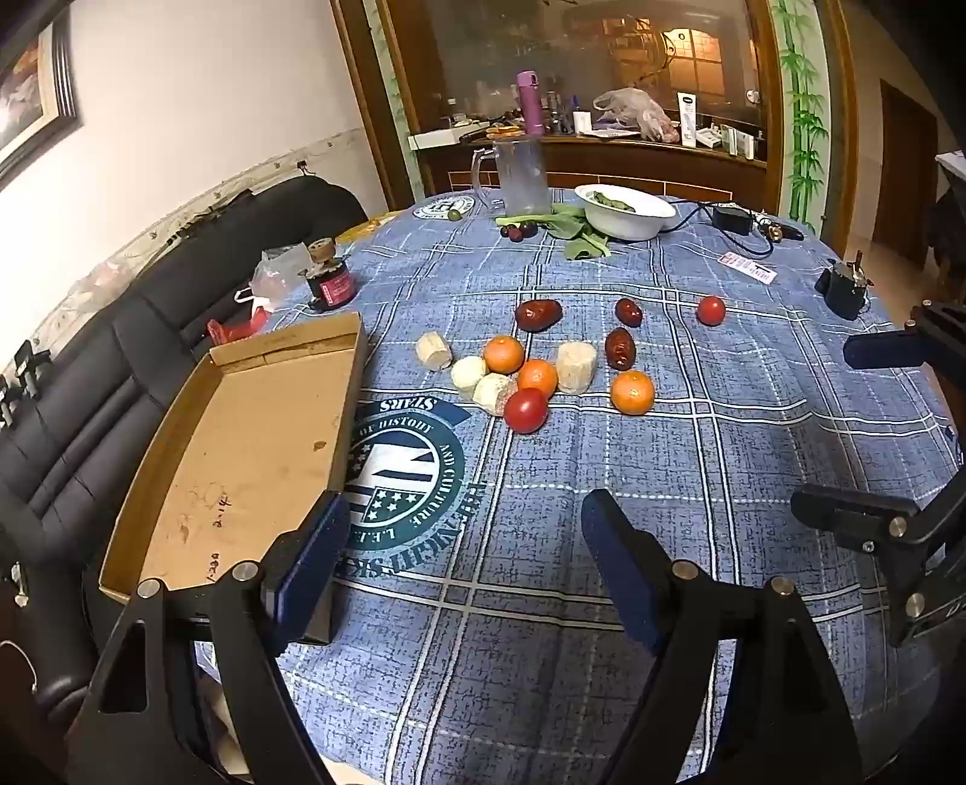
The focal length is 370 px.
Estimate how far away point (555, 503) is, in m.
0.214
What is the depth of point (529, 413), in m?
0.249
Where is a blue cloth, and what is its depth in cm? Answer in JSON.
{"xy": [477, 658], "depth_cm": 15.4}
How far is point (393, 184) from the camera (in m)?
1.447
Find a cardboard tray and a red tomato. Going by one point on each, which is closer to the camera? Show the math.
Cardboard tray: at (253, 437), depth ≈ 29.4 cm
Red tomato: at (524, 412), depth ≈ 24.9 cm
Compare the depths: 24.9 < 29.4
Closer: red tomato
